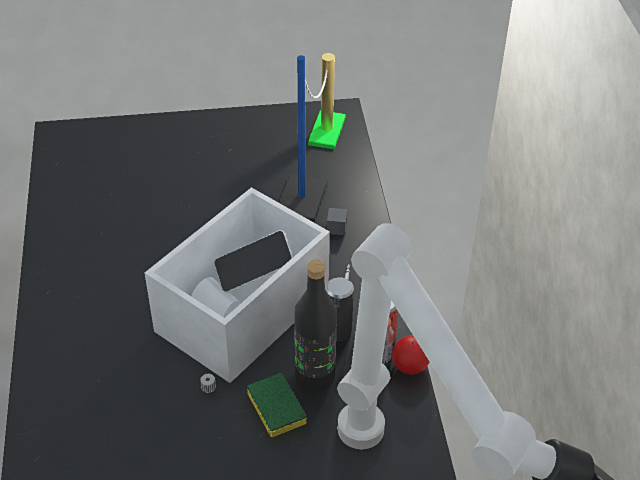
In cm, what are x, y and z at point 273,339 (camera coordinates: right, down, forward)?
(-9.0, 19.3, 202.8)

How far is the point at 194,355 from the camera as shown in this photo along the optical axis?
1.995 m

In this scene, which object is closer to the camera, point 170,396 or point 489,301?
point 170,396

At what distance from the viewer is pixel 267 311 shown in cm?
195.2

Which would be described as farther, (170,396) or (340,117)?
(340,117)

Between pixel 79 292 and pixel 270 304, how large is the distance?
432 millimetres

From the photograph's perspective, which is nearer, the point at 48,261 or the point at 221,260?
the point at 221,260

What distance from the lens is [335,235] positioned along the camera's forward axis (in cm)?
224.2

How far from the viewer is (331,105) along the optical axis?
241.4cm

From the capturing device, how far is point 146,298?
2.111m

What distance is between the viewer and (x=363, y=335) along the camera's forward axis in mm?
1660

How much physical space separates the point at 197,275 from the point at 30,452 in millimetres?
461

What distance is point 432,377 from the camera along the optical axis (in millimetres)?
3108

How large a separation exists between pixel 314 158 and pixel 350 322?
54.0 cm

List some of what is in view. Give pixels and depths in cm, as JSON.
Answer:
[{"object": "can", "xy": [344, 305], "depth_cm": 195.9}, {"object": "cup", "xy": [215, 297], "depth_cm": 202.3}]

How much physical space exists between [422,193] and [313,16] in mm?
1171

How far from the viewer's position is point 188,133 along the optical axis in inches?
97.52

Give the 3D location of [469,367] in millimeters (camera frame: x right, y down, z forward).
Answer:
(209, 179, 1460)
